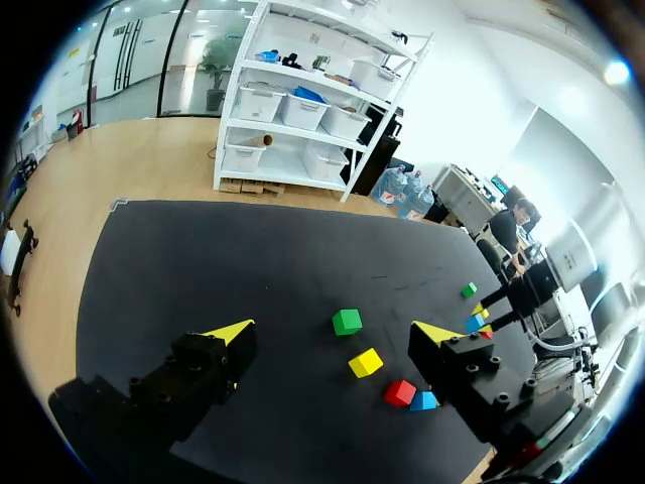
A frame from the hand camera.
In a selfie-style mirrored version of this photo, is the blue cube near (424, 400) on the right side? -> No.
With x set to the green cube near (346, 320)'s center column, would img[:, :x] contain the small light-blue cube near (476, 322)'s center? -> No.
From the middle of the image, which direction, left or right, should a sideways sweep go so that it meets the blue cube near (424, 400) on its way to the border? -> Right.
When pixel columns are numbered from the right, which object has the smaller column index, the green cube near (346, 320) or the small light-blue cube near (476, 322)? -> The small light-blue cube.
